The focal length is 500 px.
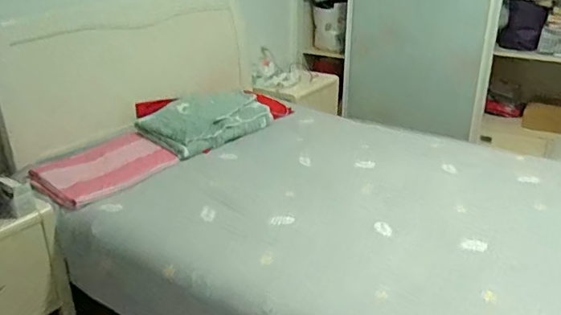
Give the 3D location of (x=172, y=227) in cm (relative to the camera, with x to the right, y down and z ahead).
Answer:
(-37.8, 24.3, 175.6)

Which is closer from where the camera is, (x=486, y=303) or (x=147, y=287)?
(x=486, y=303)

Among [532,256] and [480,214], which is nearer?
[532,256]

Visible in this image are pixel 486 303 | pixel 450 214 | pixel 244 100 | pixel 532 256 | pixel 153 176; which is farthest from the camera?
pixel 244 100

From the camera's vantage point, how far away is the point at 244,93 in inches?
93.46

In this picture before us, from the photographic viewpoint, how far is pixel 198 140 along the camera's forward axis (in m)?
2.13

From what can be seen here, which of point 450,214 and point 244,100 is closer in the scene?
point 450,214

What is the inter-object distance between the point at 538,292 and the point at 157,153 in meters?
1.42

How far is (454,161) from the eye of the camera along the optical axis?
2202 mm

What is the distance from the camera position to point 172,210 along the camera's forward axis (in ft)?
5.84

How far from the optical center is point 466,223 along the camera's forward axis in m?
1.68

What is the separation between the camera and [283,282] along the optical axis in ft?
4.78

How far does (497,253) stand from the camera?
4.990ft

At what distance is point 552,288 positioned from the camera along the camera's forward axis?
4.501 ft

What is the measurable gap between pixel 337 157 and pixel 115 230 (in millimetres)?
949

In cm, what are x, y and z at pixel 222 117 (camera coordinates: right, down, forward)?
(-26.1, -17.8, 225.3)

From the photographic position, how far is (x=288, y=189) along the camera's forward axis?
1.90 meters

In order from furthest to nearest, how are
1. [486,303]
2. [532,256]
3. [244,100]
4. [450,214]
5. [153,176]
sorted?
[244,100] > [153,176] > [450,214] > [532,256] > [486,303]

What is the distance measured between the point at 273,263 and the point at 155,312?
1.786 ft

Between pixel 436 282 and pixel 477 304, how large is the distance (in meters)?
0.12

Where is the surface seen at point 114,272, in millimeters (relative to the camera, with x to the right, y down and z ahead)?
(-574, 396, 1738)

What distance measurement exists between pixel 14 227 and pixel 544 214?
177.1 centimetres

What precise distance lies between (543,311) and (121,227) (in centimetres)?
130.6
